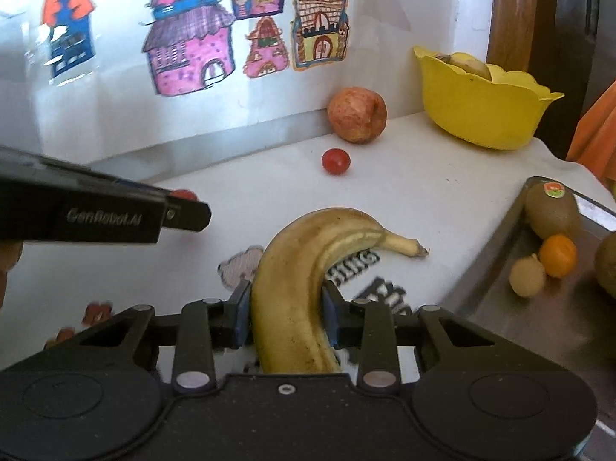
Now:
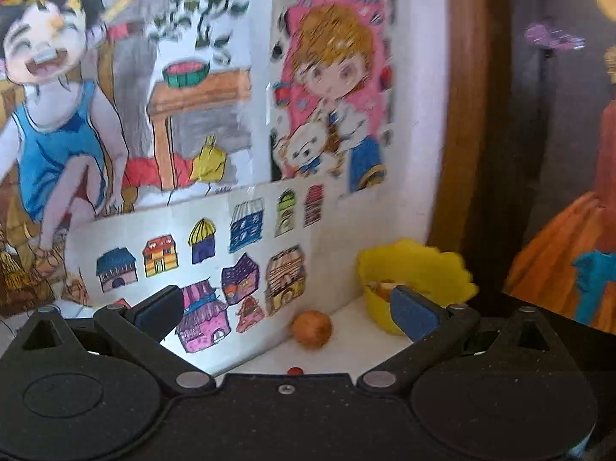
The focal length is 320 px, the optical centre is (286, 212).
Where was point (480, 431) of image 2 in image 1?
on the gripper
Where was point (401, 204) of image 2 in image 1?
[455, 16]
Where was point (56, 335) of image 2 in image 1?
on the gripper
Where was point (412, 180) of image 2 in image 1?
out of view
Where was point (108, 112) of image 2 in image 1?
out of view
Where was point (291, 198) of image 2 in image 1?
out of view
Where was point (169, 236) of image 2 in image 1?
out of view
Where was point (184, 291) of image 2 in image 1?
out of view
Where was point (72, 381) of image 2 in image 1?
on the gripper
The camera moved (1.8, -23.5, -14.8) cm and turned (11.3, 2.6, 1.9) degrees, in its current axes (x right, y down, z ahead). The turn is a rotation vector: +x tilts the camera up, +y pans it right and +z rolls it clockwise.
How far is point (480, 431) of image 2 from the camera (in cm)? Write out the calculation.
Same point in image 1: it moves with the camera, so can't triangulate
Depth ≈ 3.7 cm
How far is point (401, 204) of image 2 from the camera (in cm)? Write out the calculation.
Same point in image 1: (455, 16)
Lens distortion: too large to triangulate
Depth ≈ 62.0 cm
